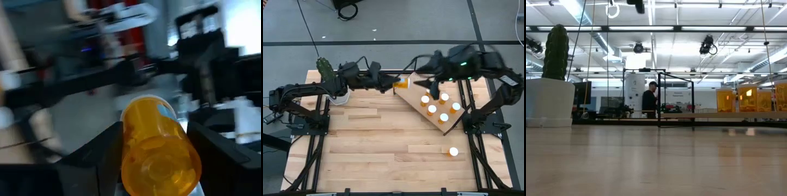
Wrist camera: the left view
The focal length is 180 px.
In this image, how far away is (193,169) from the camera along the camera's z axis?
8.0cm

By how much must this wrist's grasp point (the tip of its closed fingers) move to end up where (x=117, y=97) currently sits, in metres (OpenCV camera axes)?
(-0.474, -0.047, 6.132)

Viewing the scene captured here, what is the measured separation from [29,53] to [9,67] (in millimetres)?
1749

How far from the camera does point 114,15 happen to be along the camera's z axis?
6.916 ft

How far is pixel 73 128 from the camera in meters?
3.054

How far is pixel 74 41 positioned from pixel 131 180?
2.977m

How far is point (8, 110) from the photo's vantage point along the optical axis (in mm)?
526

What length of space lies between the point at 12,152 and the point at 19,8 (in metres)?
2.153

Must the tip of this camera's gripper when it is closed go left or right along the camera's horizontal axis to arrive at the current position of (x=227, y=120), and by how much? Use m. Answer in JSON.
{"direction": "right", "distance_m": 0.104}

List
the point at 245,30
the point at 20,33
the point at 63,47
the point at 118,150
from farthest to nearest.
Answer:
the point at 63,47 → the point at 245,30 → the point at 20,33 → the point at 118,150

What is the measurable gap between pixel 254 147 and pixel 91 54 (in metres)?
2.603

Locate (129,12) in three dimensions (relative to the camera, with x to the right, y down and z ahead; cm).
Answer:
(-1.3, -100.1, 206.4)

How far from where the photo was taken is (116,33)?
236.9 centimetres

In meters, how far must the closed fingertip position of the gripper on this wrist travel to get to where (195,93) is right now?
0.151

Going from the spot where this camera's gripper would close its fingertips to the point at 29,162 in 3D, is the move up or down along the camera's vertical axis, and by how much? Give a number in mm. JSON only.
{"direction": "down", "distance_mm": 191}

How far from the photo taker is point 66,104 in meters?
2.985

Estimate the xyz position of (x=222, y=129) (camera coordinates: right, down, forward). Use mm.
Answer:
(113, 38, 208)

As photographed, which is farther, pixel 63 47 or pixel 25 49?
pixel 63 47

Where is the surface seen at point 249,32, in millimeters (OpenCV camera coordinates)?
(1699, -929, 2409)

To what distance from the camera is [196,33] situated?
0.225 metres

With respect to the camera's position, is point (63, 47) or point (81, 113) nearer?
point (63, 47)

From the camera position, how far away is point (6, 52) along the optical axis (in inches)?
23.24

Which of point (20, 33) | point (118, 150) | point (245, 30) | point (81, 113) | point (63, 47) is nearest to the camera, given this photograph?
point (118, 150)

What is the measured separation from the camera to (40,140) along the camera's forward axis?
0.622m

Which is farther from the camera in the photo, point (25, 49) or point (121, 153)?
point (25, 49)

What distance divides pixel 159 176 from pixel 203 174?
2.1 centimetres

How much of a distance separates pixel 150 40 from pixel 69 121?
2469mm
